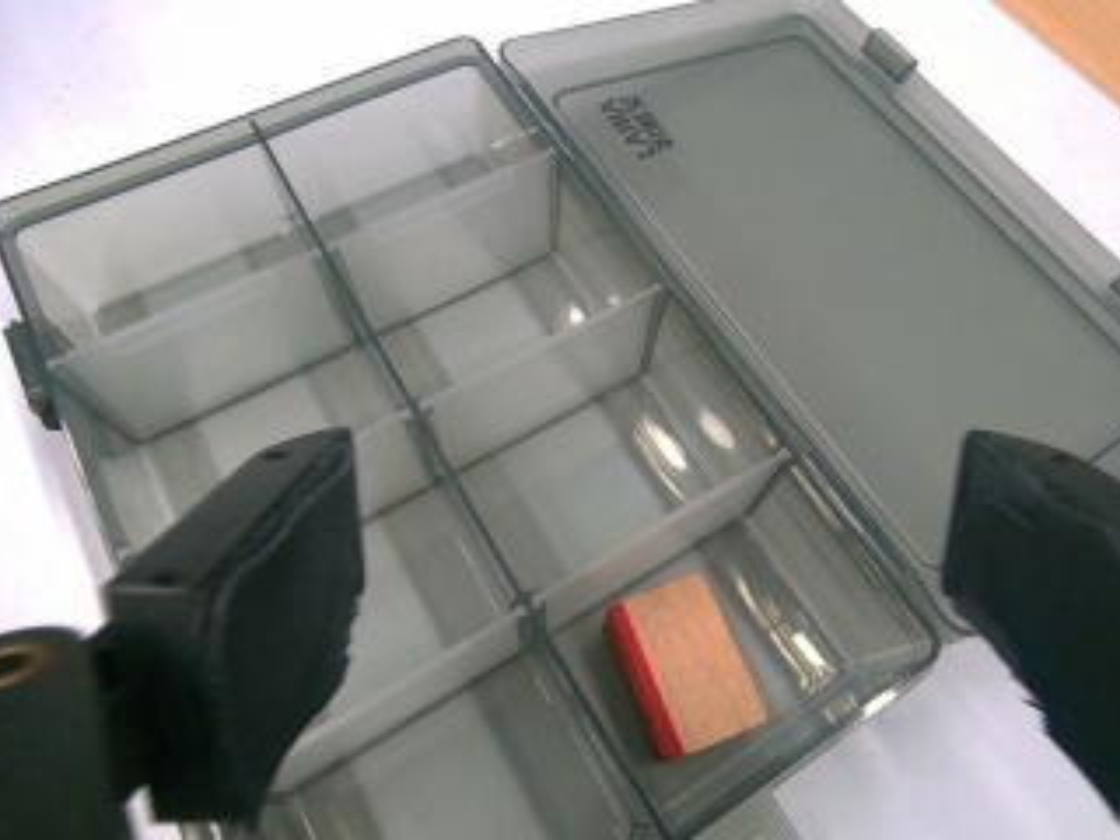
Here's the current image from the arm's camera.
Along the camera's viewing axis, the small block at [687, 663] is 16.5 cm out.
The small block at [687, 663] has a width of 2.6 cm.
